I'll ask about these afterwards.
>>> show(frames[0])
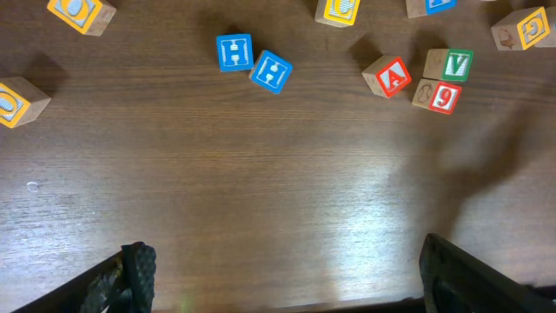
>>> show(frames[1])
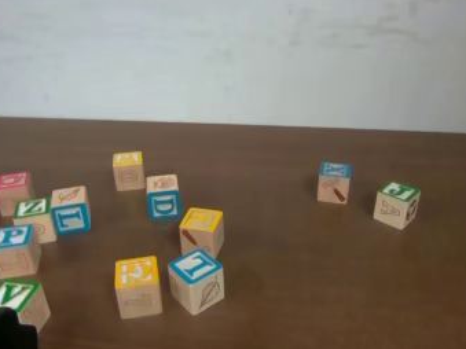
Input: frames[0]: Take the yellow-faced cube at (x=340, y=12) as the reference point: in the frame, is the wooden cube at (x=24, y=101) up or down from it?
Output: Down
